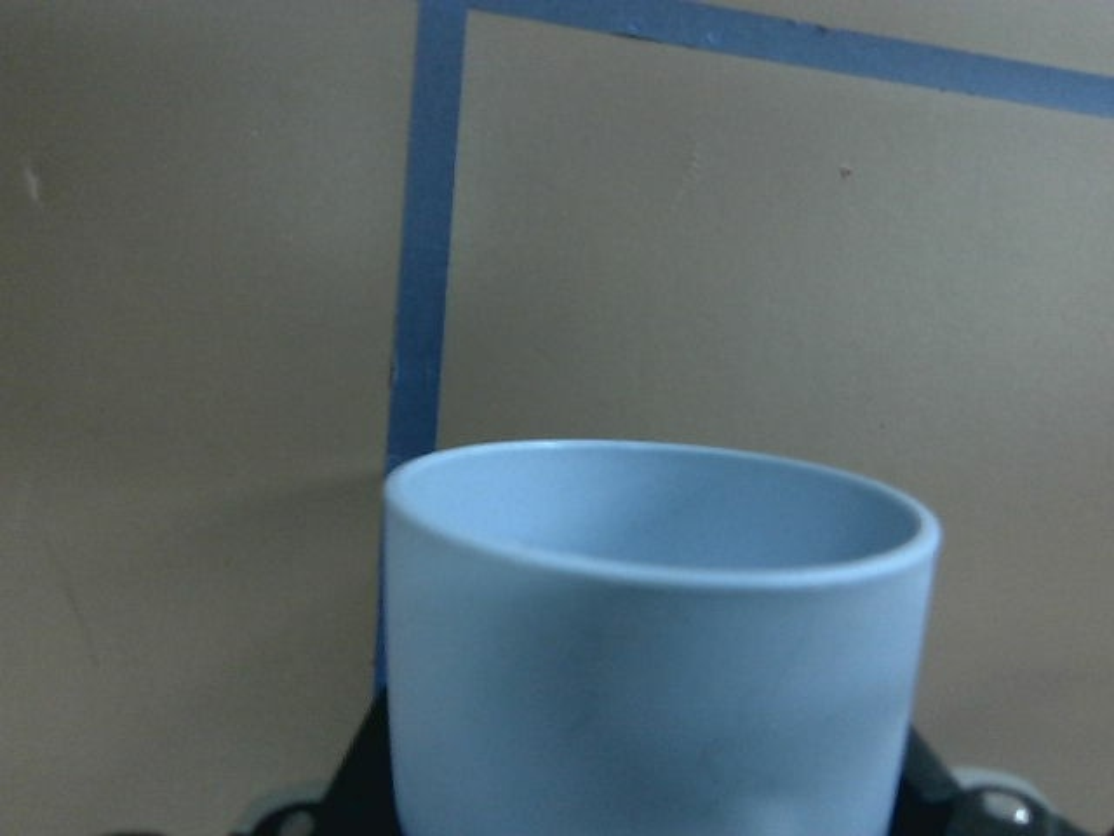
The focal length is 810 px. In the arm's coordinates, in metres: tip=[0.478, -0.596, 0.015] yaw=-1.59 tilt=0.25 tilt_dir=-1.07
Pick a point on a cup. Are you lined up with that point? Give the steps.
Cup: pixel (651, 640)
Where the gripper would land: (600, 687)
Gap right in the image ≈ -0.014 m (measured parallel to the ground, though from here the point appears right of the landing spot)
Gap up in the image ≈ 0.031 m
Image right, in the arm's axes = (cos(yaw), sin(yaw)) = (cos(-1.59), sin(-1.59)) = (-0.019, -1.000)
Image up, in the arm's axes = (-sin(yaw), cos(yaw)) = (1.000, -0.019)
Move = gap right × image right + gap up × image up = -0.014 × (-0.019, -1.000) + 0.031 × (1.000, -0.019) = (0.031, 0.013) m
Goal = tip + move = (0.478, -0.596) + (0.031, 0.013) = (0.509, -0.583) m
Distance to move = √(0.031² + 0.013²) = 0.034 m
Lined up (within 0.02 m)? 0.034 ≥ 0.02, so no
